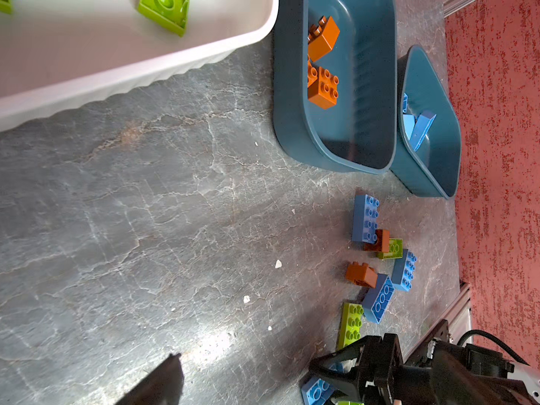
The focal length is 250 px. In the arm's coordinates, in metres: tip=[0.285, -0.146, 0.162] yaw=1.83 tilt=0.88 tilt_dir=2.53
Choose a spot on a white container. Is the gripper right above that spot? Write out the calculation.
White container: pixel (38, 61)
Where the gripper would land: (176, 298)
Error right in the image ~ -0.083 m
Error up in the image ~ 0.146 m
Image right, in the arm's axes = (cos(yaw), sin(yaw)) = (cos(1.83), sin(1.83)) = (-0.256, 0.967)
Image up, in the arm's axes = (-sin(yaw), cos(yaw)) = (-0.967, -0.256)
Move = error right * image right + error up * image up = -0.083 * (-0.256, 0.967) + 0.146 * (-0.967, -0.256) = (-0.120, -0.118) m
New position = tip + move = (0.285, -0.146) + (-0.120, -0.118) = (0.165, -0.264) m
Length of the move = sqrt((-0.120)**2 + (-0.118)**2) = 0.168 m
Lined up (within 0.02 m)? 0.168 >= 0.02, so no
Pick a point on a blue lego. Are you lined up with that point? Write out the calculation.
Blue lego: pixel (376, 300)
Where the gripper would land: (176, 298)
Error right in the image ~ 0.265 m
Error up in the image ~ -0.039 m
Image right, in the arm's axes = (cos(yaw), sin(yaw)) = (cos(1.83), sin(1.83)) = (-0.256, 0.967)
Image up, in the arm's axes = (-sin(yaw), cos(yaw)) = (-0.967, -0.256)
Move = error right * image right + error up * image up = 0.265 * (-0.256, 0.967) + (-0.039) * (-0.967, -0.256) = (-0.030, 0.266) m
New position = tip + move = (0.285, -0.146) + (-0.030, 0.266) = (0.255, 0.120) m
Length of the move = sqrt((-0.030)**2 + 0.266**2) = 0.268 m
Lined up (within 0.02 m)? 0.268 >= 0.02, so no
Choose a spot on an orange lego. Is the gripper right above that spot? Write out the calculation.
Orange lego: pixel (361, 274)
Where the gripper would land: (176, 298)
Error right in the image ~ 0.226 m
Error up in the image ~ 0.000 m
Image right, in the arm's axes = (cos(yaw), sin(yaw)) = (cos(1.83), sin(1.83)) = (-0.256, 0.967)
Image up, in the arm's axes = (-sin(yaw), cos(yaw)) = (-0.967, -0.256)
Move = error right * image right + error up * image up = 0.226 * (-0.256, 0.967) + 0.000 * (-0.967, -0.256) = (-0.058, 0.219) m
New position = tip + move = (0.285, -0.146) + (-0.058, 0.219) = (0.227, 0.073) m
Length of the move = sqrt((-0.058)**2 + 0.219**2) = 0.227 m
Lined up (within 0.02 m)? 0.227 >= 0.02, so no
